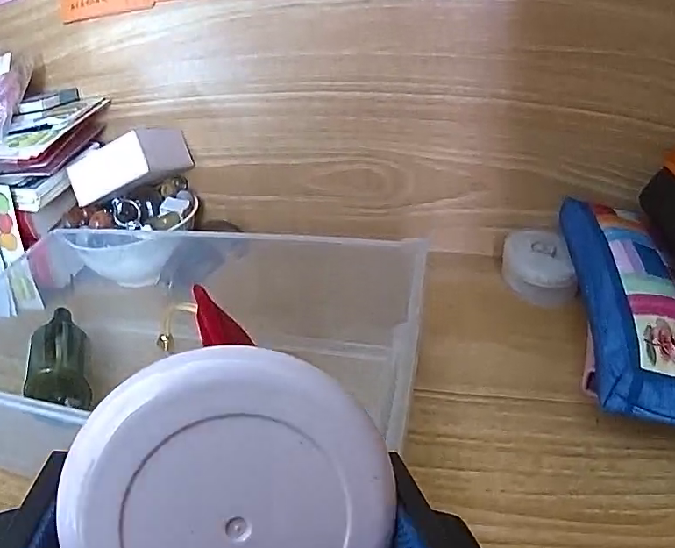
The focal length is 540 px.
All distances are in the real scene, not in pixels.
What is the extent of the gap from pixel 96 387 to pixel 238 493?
0.878 feet

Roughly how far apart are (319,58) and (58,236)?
0.748 feet

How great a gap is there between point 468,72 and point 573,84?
7.9 centimetres

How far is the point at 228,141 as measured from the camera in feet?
1.389

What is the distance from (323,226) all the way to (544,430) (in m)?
0.243

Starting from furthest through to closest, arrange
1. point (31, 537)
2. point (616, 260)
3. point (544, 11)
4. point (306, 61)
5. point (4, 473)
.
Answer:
point (306, 61), point (544, 11), point (616, 260), point (4, 473), point (31, 537)

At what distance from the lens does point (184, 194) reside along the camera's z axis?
41.4 cm

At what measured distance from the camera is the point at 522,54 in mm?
349

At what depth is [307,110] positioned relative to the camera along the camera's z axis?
401 millimetres

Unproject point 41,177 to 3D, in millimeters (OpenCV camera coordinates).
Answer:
(-221, -79, 367)

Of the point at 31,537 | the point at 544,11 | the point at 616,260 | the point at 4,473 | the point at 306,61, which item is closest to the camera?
the point at 31,537

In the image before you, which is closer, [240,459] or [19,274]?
[240,459]

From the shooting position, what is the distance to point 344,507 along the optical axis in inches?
3.51

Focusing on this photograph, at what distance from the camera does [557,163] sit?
38.4 centimetres

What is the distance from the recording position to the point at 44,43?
393mm

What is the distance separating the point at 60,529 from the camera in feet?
0.248

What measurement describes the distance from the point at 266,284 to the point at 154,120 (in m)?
0.193

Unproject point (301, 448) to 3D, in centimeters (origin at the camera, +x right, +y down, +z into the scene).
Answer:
(-0.6, 3.0, 9.0)

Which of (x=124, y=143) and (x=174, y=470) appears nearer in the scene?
(x=174, y=470)

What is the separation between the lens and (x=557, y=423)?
11.22 inches

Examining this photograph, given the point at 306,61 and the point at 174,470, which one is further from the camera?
the point at 306,61

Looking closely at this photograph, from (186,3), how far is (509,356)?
0.339 m

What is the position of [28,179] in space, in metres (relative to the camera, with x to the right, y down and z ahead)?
(-0.234, -0.079, 0.368)
